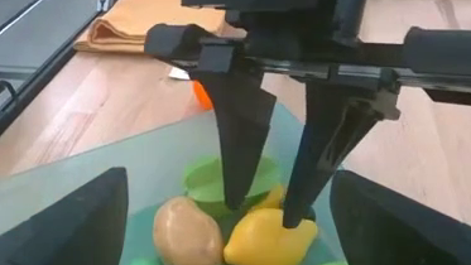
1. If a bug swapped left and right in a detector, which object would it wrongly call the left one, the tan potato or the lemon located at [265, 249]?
The lemon.
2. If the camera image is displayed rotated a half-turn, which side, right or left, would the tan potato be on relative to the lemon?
Right.
